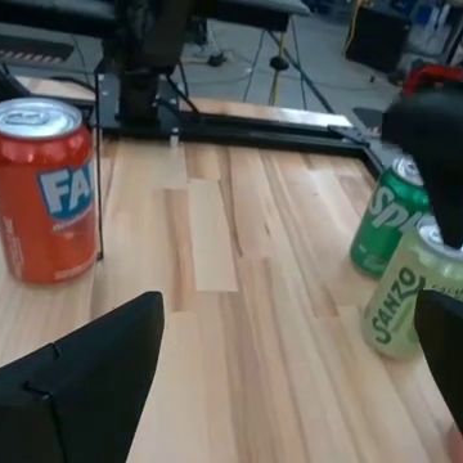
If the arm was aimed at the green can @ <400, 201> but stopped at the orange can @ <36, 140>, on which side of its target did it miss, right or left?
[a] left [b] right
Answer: a
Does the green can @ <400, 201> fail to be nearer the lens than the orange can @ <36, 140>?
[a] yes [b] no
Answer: a
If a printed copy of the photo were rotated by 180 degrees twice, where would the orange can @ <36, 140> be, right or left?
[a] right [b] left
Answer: b
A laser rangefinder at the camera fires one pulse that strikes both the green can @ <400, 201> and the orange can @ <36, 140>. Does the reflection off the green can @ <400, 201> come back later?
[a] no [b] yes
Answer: b
